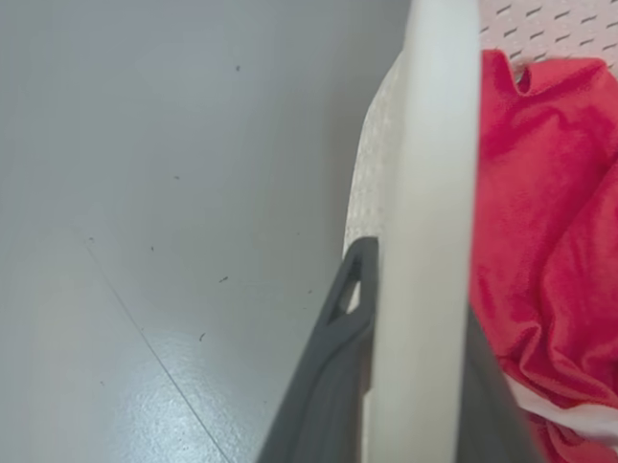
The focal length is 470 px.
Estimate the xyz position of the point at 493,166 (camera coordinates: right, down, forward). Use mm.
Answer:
(79, -28, 193)

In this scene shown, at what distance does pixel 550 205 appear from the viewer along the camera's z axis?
0.637ft

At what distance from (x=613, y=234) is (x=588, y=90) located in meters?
0.064

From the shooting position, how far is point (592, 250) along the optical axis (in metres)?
0.182

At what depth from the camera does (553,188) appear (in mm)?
193

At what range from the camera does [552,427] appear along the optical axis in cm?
16.7

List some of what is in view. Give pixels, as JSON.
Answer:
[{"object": "handle", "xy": [431, 187]}]

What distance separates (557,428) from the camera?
0.545ft

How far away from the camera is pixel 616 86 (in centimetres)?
18.1

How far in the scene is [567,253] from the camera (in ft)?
0.617

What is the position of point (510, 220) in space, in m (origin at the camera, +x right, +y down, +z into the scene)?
(0.088, -0.005, 0.196)

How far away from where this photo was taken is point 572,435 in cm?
16.4
